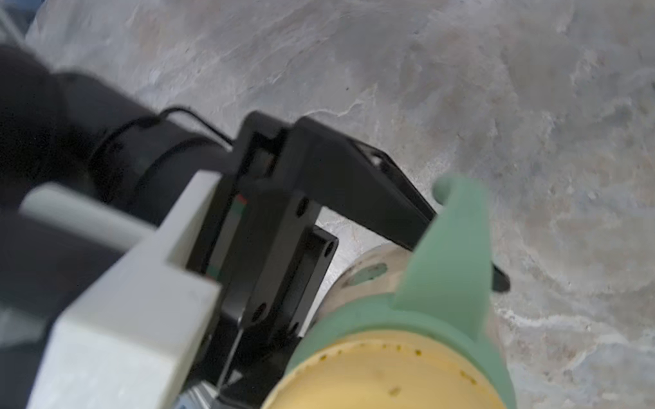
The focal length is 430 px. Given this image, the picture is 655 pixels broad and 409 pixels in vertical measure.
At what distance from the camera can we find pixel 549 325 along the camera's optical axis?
0.999ft

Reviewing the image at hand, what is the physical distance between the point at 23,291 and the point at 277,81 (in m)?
0.379

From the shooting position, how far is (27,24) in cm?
63.8

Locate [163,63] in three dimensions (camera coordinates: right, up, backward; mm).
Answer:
(-169, 139, -508)

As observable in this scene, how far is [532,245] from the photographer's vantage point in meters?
0.314

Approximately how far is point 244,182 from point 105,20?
1.634 ft

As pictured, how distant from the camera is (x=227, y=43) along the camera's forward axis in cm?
46.7

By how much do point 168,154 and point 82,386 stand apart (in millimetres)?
113

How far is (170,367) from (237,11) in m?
0.442

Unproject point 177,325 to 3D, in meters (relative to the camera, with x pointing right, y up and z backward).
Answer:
(-0.026, -0.021, -0.084)

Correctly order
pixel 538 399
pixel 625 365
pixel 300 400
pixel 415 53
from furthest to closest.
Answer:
1. pixel 415 53
2. pixel 538 399
3. pixel 625 365
4. pixel 300 400

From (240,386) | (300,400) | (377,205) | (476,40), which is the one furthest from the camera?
(476,40)

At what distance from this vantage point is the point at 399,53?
0.376m

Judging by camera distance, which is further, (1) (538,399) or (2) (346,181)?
(1) (538,399)

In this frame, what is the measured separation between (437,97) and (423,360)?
31.2 centimetres

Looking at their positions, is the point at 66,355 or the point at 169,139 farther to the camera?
the point at 169,139

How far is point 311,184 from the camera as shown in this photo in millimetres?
141

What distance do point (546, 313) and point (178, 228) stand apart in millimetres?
288

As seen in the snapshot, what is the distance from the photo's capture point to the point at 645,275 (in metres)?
0.275

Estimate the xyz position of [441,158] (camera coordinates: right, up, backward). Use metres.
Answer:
(0.096, 0.036, -0.353)

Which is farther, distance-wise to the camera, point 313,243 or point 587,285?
point 587,285

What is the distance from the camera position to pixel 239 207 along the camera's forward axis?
0.150m

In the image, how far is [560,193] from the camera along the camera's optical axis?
1.005 ft
